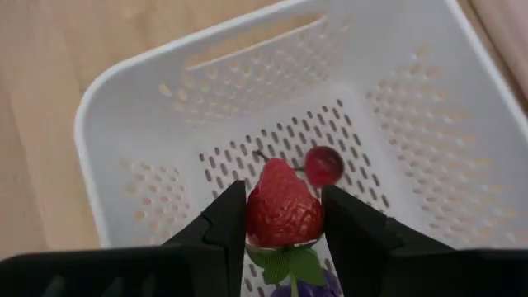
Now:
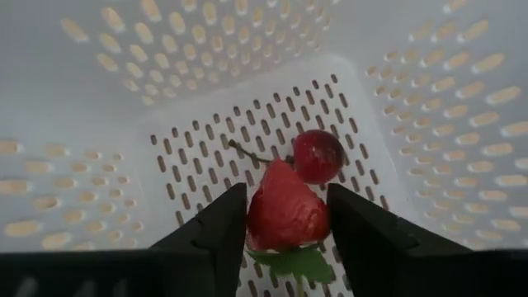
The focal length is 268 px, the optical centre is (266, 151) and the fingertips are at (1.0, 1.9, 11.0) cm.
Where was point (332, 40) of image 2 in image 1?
[334, 74]
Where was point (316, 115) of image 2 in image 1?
[326, 133]
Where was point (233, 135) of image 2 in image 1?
[262, 151]
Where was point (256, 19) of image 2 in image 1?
[268, 63]
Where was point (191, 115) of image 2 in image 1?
[228, 137]
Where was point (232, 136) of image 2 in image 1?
[261, 152]
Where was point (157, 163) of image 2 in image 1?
[205, 175]
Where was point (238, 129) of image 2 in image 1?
[265, 146]
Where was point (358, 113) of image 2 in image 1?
[360, 130]
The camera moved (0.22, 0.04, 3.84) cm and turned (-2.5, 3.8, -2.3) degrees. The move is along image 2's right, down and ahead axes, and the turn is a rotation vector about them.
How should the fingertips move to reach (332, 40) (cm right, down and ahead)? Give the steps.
In image 1: (334, 74)
Lens distortion: small
Corrected for the turn = (334, 74) rotated by (2.5, -3.8, 2.3) degrees = (319, 65)
Parallax in y = 65 - 40 = 25 px
Pixels from centre = 65 - 151 = -86 px
Depth = (focal length × move down - pixels from centre × move ahead) / parallax = (268 × 0.04 - (-86) × 3.84) / 25 = (10.72 - (-330.24)) / 25 = 340.96 / 25 = 13.6 cm
Right of the camera = (x - centre x) × depth / focal length = (332 - 266) × 13.6 / 268 = 3.3 cm
Down from the camera = (y - centre y) × depth / focal length = (40 - 151) × 13.6 / 268 = -5.6 cm
Offset = (right, down, depth) - fingertips = (3.3, -5.6, 13.6) - (1.0, 1.9, 11.0) = (2.3, -7.5, 2.6) cm
Is that point where the fingertips would close? no
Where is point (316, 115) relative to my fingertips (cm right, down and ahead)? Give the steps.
In image 1: (326, 133)
Lens distortion: small
Corrected for the turn = (326, 133) rotated by (2.5, -3.8, 2.3) degrees = (309, 124)
Parallax in y = 124 - 115 = 9 px, too small to triangulate
Estimated depth ≈ 13.9 cm
Right of the camera = (x - centre x) × depth / focal length = (316 - 266) × 13.9 / 268 = 2.6 cm
Down from the camera = (y - centre y) × depth / focal length = (115 - 151) × 13.9 / 268 = -1.9 cm
Offset = (right, down, depth) - fingertips = (2.6, -1.9, 13.9) - (1.0, 1.9, 11.0) = (1.6, -3.8, 2.9) cm
Is that point where the fingertips would close? no
